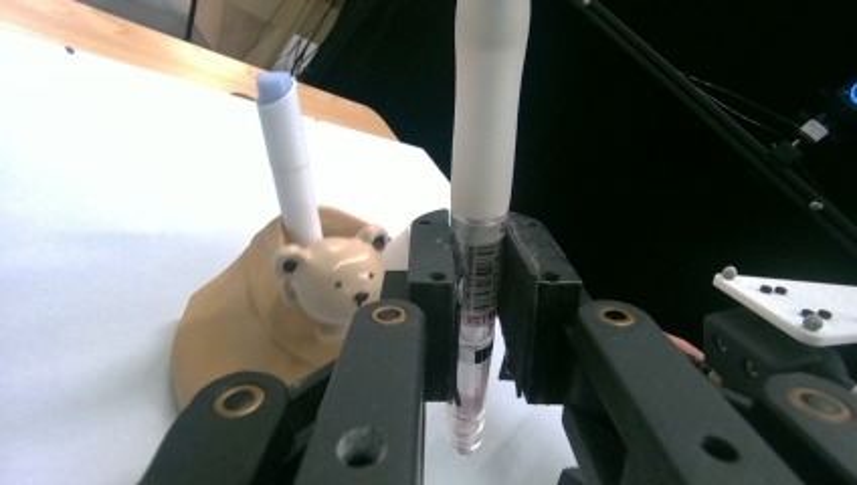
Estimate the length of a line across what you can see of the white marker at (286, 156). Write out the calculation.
Real size ≈ 1.2 cm
Edges: (270, 160), (308, 153)
Size in pixels = √((308 - 270)² + (160 - 153)²) = 39 px
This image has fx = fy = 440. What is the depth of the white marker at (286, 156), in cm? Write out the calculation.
Depth = focal length · real size / size in pixels = 440 · 1.2 / 39 = 13.5 cm
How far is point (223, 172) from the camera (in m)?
0.279
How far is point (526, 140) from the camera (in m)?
1.194
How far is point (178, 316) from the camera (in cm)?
19.2
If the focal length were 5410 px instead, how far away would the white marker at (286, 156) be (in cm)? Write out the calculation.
Depth = focal length · real size / size in pixels = 5410 · 1.2 / 39 = 166.5 cm
